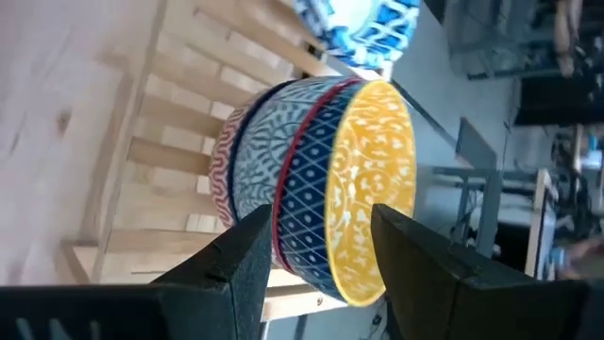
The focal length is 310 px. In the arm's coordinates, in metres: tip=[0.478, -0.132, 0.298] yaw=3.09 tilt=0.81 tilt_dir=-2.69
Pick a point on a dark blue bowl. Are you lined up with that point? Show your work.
Dark blue bowl: at (307, 197)
Spot straight below the gripper: (226, 203)
Offset right in the picture ≈ 0.010 m
Offset up in the picture ≈ 0.007 m
Picture right, in the arm's axes = (cos(yaw), sin(yaw)) = (cos(3.09), sin(3.09)) = (-0.999, 0.052)
Picture up, in the arm's axes = (-sin(yaw), cos(yaw)) = (-0.052, -0.999)
Move = offset right × picture right + offset up × picture up = 0.010 × (-0.999, 0.052) + 0.007 × (-0.052, -0.999) = (-0.010, -0.006) m
New position = tip + move = (0.478, -0.132) + (-0.010, -0.006) = (0.468, -0.138) m
Distance to move = √((-0.010)² + (-0.006)²) = 0.012 m
Lined up (within 0.02 m)? 0.012 < 0.02, so yes
